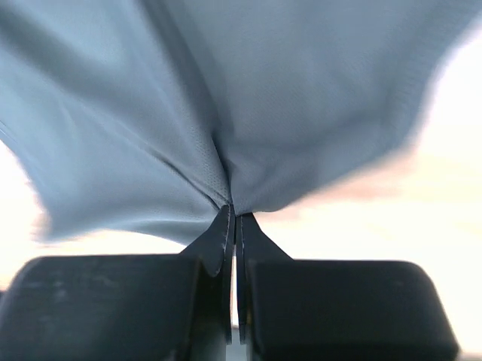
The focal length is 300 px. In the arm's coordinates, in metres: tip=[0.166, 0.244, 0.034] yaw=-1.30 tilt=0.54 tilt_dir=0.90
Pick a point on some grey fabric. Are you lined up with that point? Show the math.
Grey fabric: pixel (151, 114)
Going straight down, the gripper lands at: (245, 202)
Error right in the image ≈ -0.055 m
Error up in the image ≈ 0.043 m
Image right, in the arm's axes = (cos(yaw), sin(yaw)) = (cos(-1.30), sin(-1.30)) = (0.267, -0.964)
Image up, in the arm's axes = (-sin(yaw), cos(yaw)) = (0.964, 0.267)
Move = error right × image right + error up × image up = -0.055 × (0.267, -0.964) + 0.043 × (0.964, 0.267) = (0.027, 0.065) m
Goal = tip + move = (0.166, 0.244) + (0.027, 0.065) = (0.193, 0.309) m
Distance to move = √(0.027² + 0.065²) = 0.070 m
Lined up (within 0.02 m)? 0.070 ≥ 0.02, so no
